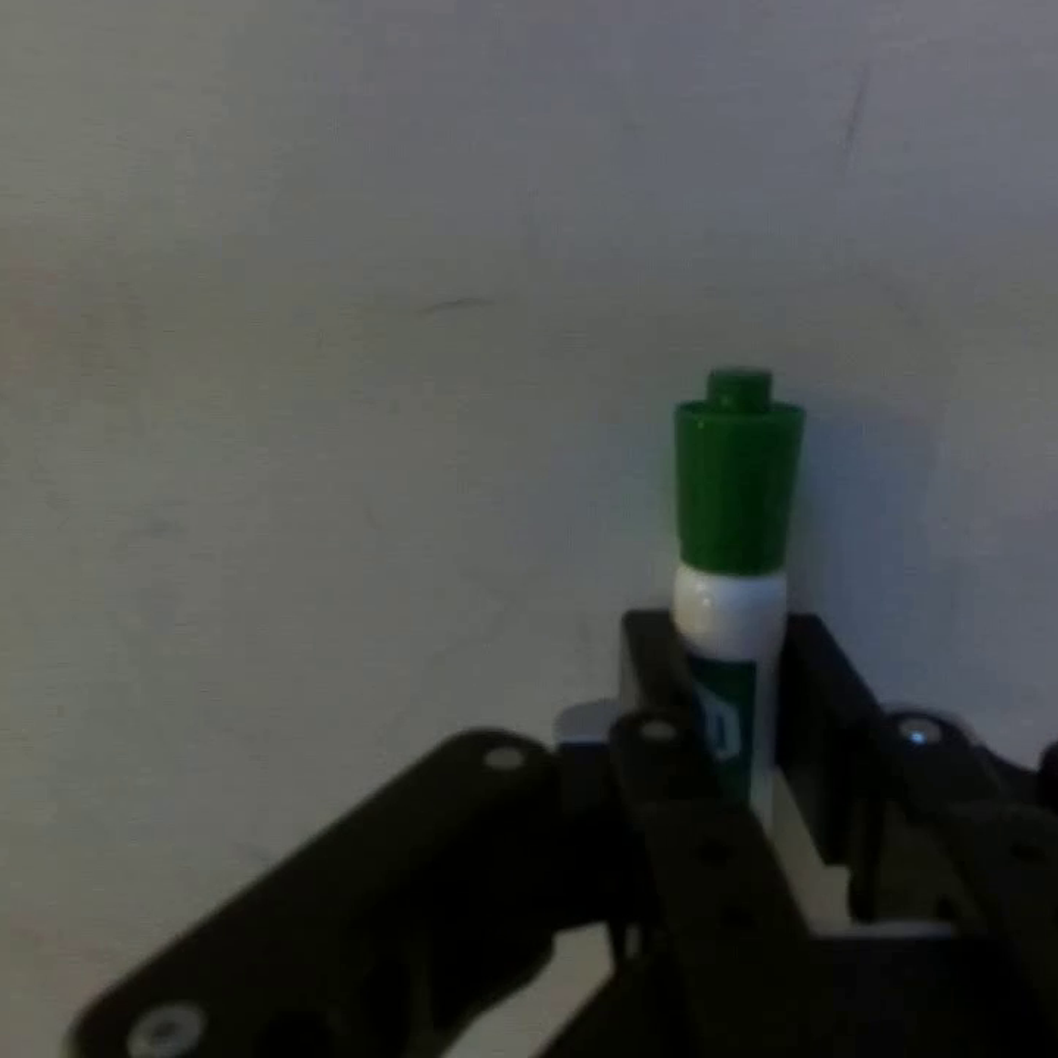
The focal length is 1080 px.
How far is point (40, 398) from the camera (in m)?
0.167
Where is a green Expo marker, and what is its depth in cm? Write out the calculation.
Position in the image: (739, 431)
Edge pixels: (673, 590), (786, 600)
Apparent size = √((786 − 673)² + (600 − 590)²) = 113 px
Physical size ≈ 1.6 cm
Depth = focal length × physical size / apparent size = 1080 × 1.6 / 113 = 15.3 cm
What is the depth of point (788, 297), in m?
0.159
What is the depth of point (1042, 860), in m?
0.096
